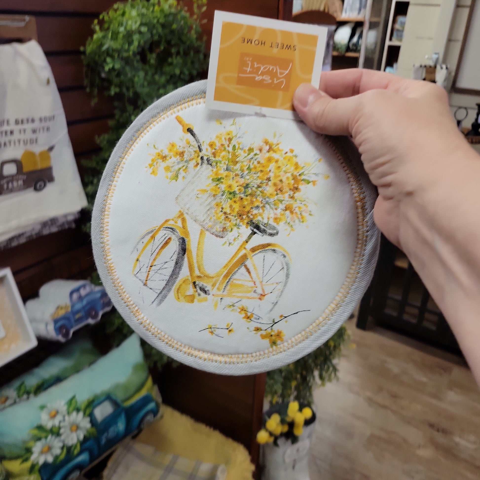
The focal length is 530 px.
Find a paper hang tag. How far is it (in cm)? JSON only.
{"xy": [262, 63], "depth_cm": 24.7}
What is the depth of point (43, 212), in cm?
36.3
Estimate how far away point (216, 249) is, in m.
0.280
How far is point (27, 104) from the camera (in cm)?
34.0
